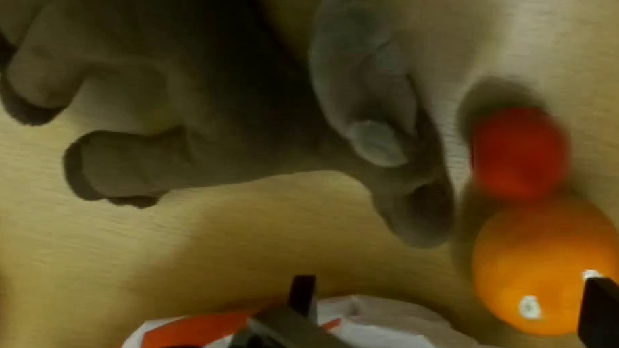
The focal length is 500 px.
**Before I do anything, I need to know how wide the small red ball is.
(A) 84 millimeters
(B) 44 millimeters
(C) 158 millimeters
(D) 298 millimeters**
(B)

**How do the orange and the brown plush animal compare, which is closer to the camera?
(A) the brown plush animal
(B) the orange**
(A)

**Find the distance between the small red ball and the camera.
(A) 219 millimeters
(B) 369 millimeters**
(A)

